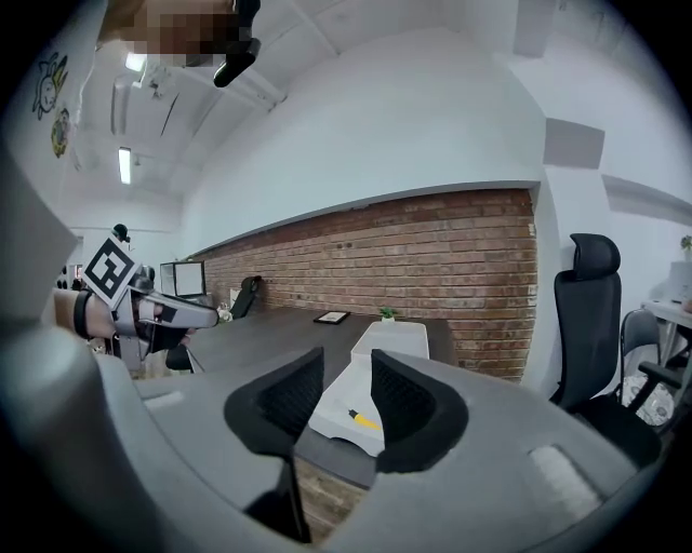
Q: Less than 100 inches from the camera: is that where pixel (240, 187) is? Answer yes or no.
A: Yes
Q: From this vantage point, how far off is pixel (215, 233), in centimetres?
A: From where the picture was taken, pixel (215, 233) is about 170.4 centimetres away.
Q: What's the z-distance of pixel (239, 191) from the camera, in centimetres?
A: From the lens, pixel (239, 191) is about 140.1 centimetres away.
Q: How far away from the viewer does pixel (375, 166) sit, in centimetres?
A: The range from the camera to pixel (375, 166) is 77.1 centimetres.
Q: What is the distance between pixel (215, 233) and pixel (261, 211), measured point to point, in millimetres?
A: Pixel (261, 211) lies at a distance from pixel (215, 233) of about 1051 millimetres.
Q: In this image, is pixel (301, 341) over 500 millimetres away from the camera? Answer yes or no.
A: Yes
